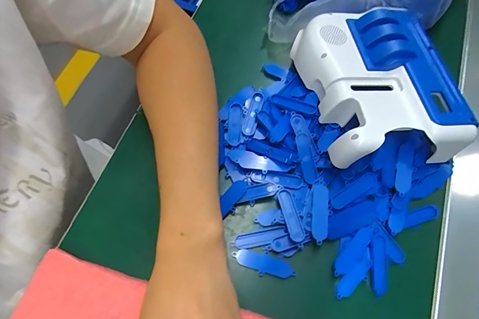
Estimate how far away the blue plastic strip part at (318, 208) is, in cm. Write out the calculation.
Edges: (320, 179), (319, 245)
Physical size ≈ 6.2 cm
Apparent size = √((320 - 319)² + (245 - 179)²) = 66 px
Focal length ≈ 300 px
Distance from the camera = focal length · physical size / apparent size = 300 · 6.2 / 66 = 28.2 cm
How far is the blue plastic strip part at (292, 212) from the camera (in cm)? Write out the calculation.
Edges: (283, 189), (300, 242)
Physical size ≈ 5.4 cm
Apparent size = √((300 - 283)² + (242 - 189)²) = 56 px
Distance from the camera = focal length · physical size / apparent size = 300 · 5.4 / 56 = 28.9 cm
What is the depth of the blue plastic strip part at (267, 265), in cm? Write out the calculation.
Edges: (233, 252), (294, 275)
Physical size ≈ 6.0 cm
Apparent size = √((294 - 233)² + (275 - 252)²) = 65 px
Distance from the camera = focal length · physical size / apparent size = 300 · 6.0 / 65 = 27.7 cm
